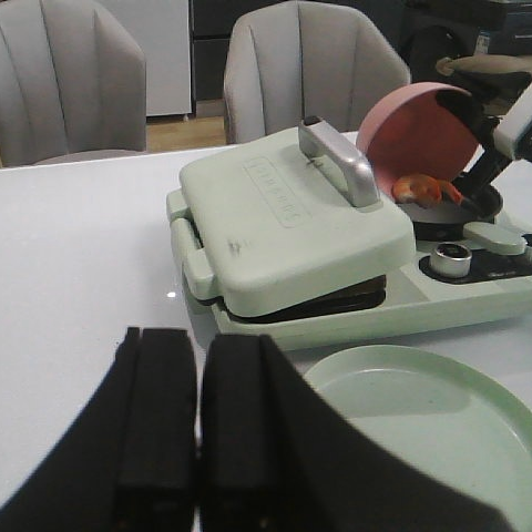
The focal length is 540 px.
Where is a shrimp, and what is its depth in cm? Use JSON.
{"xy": [421, 188], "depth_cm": 58.5}
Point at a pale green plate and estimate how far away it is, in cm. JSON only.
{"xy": [421, 403], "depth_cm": 43.3}
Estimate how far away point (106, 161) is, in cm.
90.8
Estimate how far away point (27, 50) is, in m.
1.59
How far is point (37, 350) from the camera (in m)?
0.51
